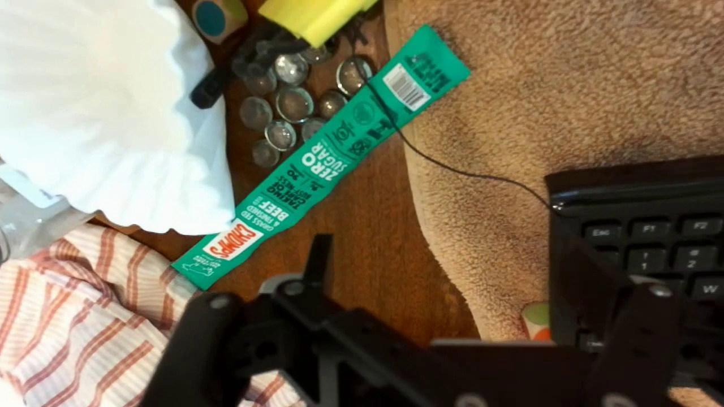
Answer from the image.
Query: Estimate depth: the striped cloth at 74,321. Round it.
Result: 0.33m from the camera.
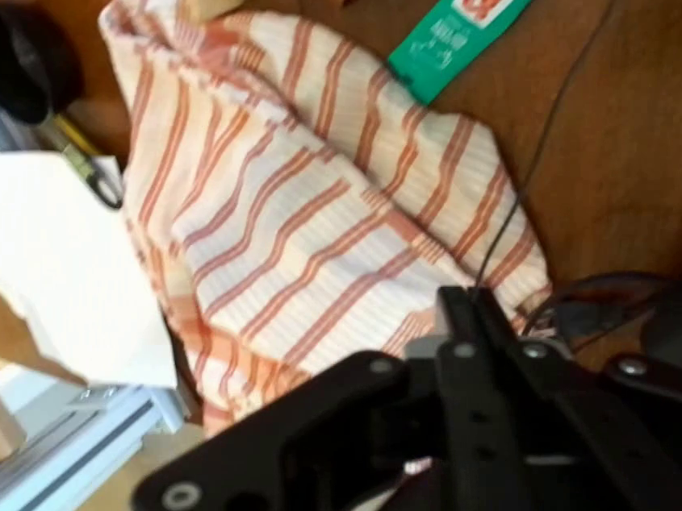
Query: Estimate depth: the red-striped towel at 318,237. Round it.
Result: 0.34m from the camera.
